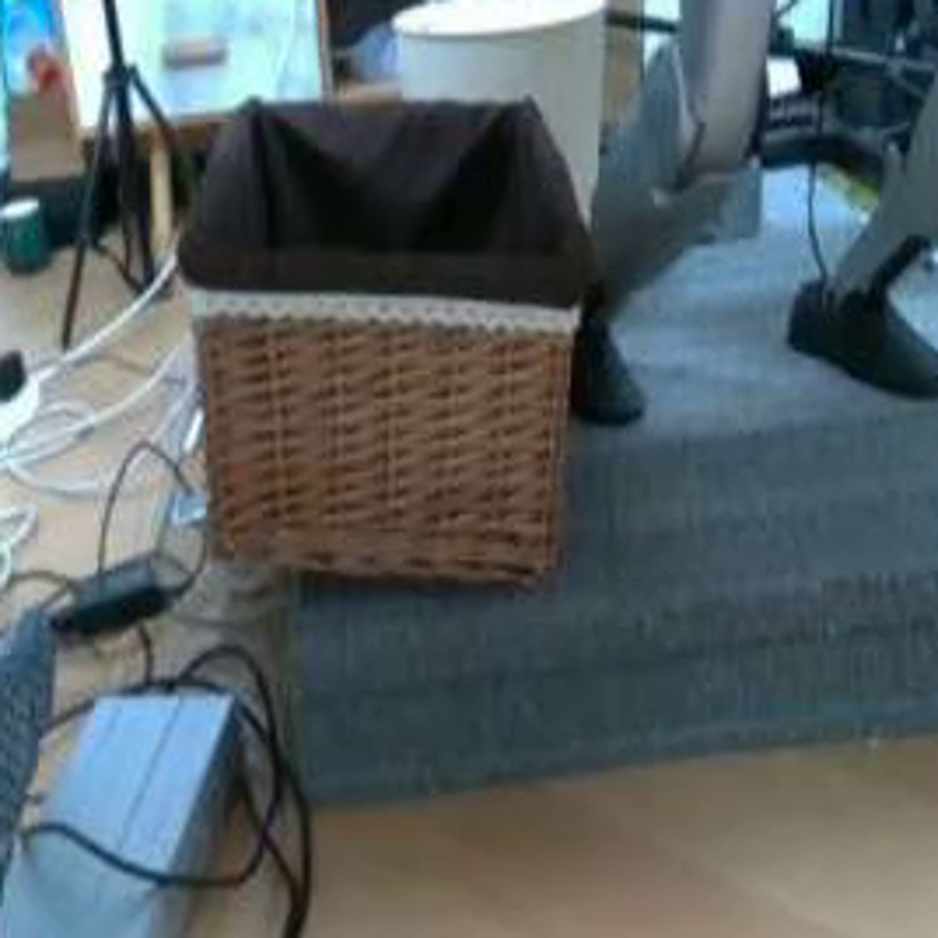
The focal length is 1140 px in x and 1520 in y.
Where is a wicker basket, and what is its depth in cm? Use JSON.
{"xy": [379, 425], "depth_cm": 91.7}
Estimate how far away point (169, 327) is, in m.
1.904
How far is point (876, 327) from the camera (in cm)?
120.2
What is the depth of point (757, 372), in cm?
125.1
